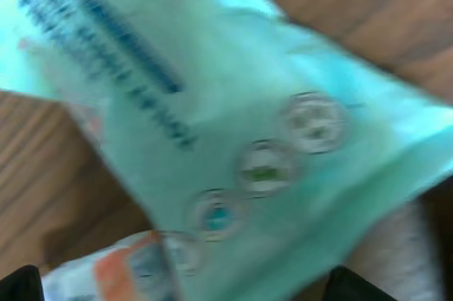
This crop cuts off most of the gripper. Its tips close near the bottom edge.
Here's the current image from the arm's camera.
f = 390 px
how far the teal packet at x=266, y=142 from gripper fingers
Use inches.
1.7

